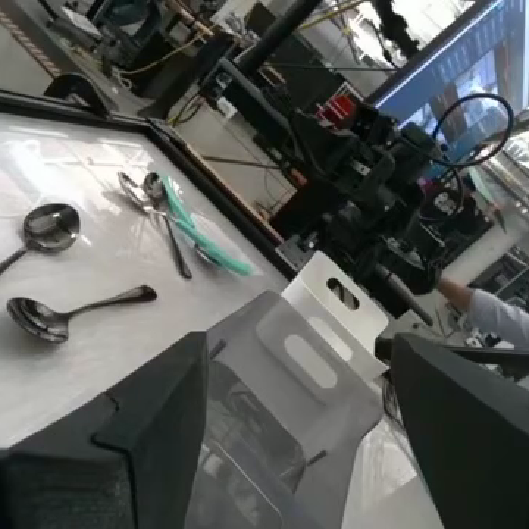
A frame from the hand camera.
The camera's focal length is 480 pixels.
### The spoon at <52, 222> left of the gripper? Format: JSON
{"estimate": true}

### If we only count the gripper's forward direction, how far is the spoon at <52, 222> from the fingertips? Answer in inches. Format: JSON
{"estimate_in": 10.3}

